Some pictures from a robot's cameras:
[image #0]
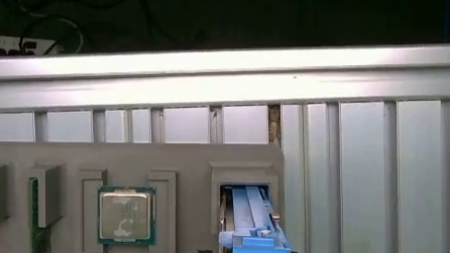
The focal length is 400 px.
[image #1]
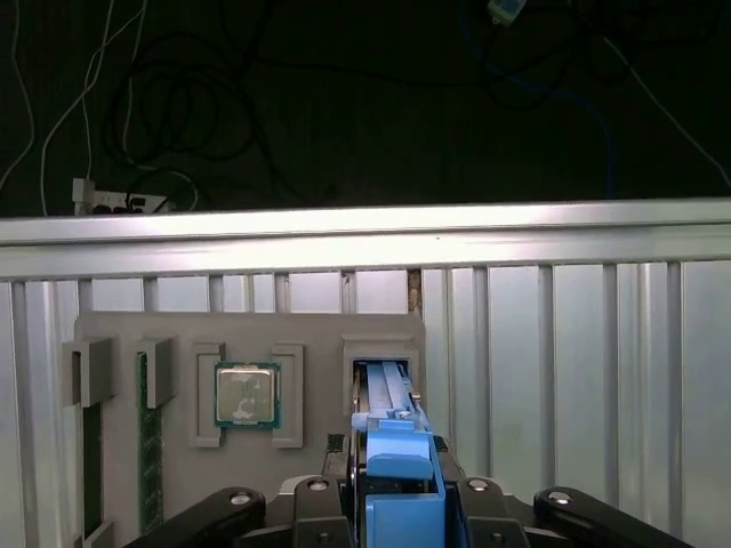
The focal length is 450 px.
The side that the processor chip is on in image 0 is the left.
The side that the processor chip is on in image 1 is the left.
